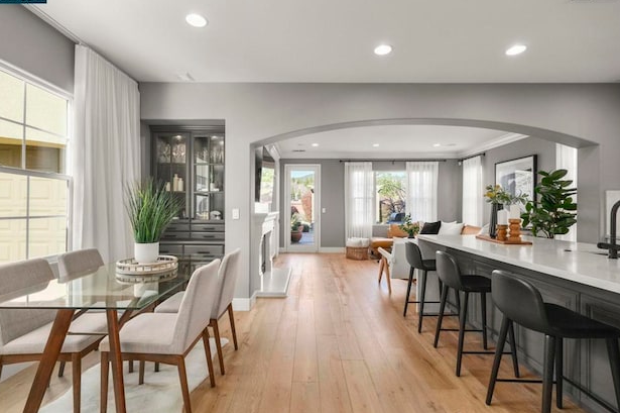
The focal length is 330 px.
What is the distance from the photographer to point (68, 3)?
2403mm

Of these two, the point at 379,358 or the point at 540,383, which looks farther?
the point at 379,358

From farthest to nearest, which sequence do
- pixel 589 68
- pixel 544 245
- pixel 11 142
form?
pixel 589 68
pixel 544 245
pixel 11 142

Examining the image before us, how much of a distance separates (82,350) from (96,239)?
1565 mm

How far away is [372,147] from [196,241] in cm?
518

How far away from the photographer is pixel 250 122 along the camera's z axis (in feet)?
13.0

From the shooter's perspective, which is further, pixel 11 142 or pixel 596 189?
pixel 596 189

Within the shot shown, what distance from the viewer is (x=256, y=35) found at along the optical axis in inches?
112

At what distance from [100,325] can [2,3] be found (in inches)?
91.8

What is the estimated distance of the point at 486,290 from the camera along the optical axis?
2.50m

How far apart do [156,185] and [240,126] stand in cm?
135

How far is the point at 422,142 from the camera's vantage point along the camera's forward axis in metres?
7.33

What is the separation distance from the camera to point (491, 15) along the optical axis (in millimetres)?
2538

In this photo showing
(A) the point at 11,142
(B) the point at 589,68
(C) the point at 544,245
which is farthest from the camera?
(B) the point at 589,68

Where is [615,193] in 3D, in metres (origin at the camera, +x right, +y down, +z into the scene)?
(3.59, -0.16, 3.90)

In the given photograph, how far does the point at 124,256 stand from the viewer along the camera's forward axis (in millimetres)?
3533

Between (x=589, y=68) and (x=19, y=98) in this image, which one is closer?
(x=19, y=98)

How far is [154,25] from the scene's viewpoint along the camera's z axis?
268 centimetres

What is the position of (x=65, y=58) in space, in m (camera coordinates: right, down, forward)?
(-2.19, -1.32, 2.90)

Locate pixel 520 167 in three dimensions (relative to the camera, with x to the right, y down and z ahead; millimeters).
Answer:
(3951, -740, 6200)

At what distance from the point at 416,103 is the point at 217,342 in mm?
3344

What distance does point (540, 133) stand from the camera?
13.3 ft

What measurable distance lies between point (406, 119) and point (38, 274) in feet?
12.5
